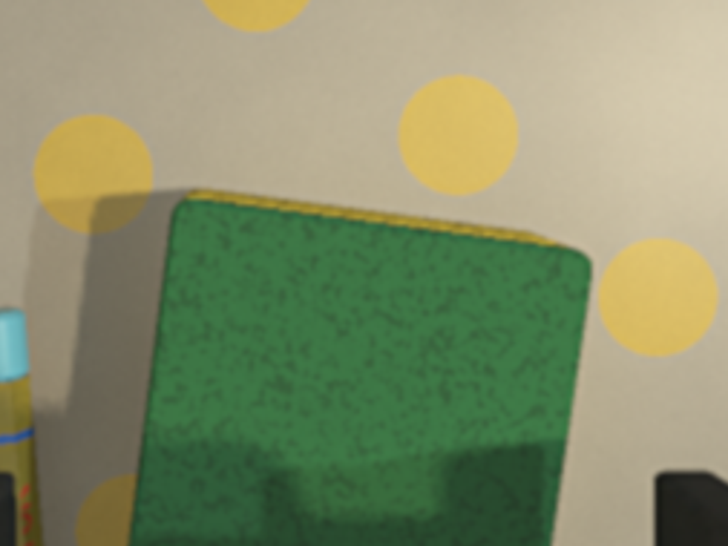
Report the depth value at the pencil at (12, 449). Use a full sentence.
From where the picture was taken, the pencil at (12, 449) is about 195 millimetres away.
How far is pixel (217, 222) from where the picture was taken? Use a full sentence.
Pixel (217, 222) appears at a camera distance of 170 millimetres.
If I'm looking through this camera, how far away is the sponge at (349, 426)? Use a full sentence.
In this image, the depth of the sponge at (349, 426) is roughly 177 millimetres.
